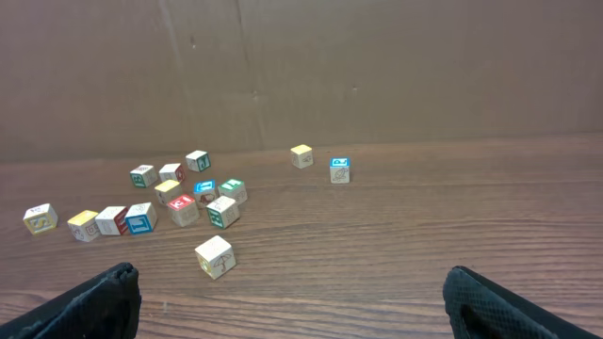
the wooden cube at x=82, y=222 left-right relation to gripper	Left
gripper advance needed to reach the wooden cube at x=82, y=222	27.3 cm
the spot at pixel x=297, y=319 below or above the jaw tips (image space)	Below
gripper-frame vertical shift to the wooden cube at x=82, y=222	Down 16.9 cm
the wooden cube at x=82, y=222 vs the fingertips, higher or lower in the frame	Higher
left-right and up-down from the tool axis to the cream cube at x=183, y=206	Left 16.3 cm / down 15.4 cm
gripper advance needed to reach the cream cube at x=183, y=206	29.1 cm
